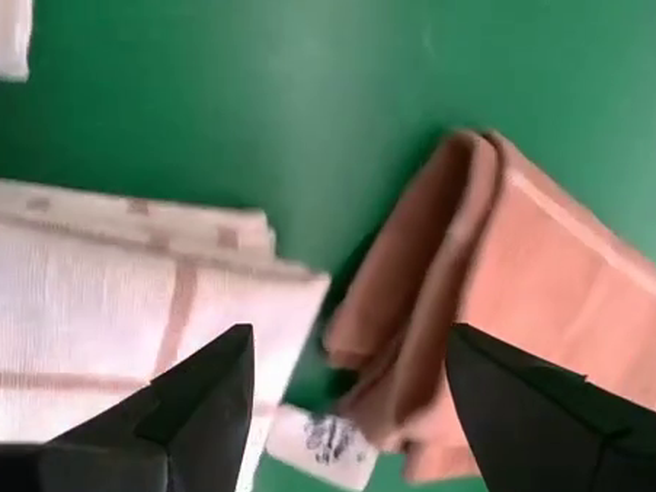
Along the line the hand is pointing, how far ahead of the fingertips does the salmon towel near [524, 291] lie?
approximately 7.8 cm
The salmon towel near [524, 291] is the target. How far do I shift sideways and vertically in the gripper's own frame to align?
right: 7.5 cm and down: 2.1 cm
